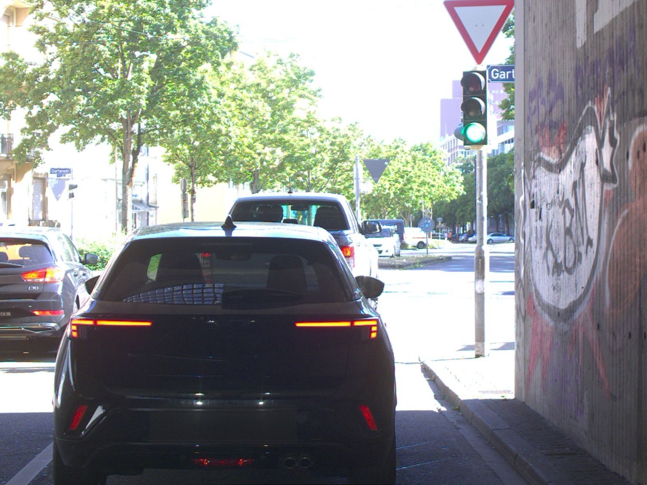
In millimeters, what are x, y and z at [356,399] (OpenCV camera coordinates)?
(159, 749, 6646)

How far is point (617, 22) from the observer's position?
8.29 metres

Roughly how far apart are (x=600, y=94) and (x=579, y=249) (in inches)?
44.6

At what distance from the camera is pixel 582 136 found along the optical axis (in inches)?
367

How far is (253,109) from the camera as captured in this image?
6524 cm

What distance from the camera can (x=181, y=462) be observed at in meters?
6.39

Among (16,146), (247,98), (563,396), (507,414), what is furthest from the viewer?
(247,98)

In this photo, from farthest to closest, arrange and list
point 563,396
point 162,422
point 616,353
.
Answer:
point 563,396
point 616,353
point 162,422

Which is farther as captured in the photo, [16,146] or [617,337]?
[16,146]

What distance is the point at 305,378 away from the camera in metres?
6.55

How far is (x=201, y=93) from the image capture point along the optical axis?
51.6 metres

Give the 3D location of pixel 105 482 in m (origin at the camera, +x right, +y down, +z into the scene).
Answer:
(-1.04, 1.14, 6.62)

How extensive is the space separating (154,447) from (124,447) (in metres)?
0.14

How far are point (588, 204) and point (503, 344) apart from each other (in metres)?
8.25

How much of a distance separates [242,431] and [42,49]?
5663 cm

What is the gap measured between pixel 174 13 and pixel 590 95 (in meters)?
47.9

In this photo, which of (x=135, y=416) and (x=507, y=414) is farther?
(x=507, y=414)

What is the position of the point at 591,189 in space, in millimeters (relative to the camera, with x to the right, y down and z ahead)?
(1743, -341, 9037)

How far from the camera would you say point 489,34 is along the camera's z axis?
15112mm

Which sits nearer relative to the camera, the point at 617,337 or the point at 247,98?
the point at 617,337

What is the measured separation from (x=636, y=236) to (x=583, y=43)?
6.57 ft

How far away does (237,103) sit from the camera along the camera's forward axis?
52.3m

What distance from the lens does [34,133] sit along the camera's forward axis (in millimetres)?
60325
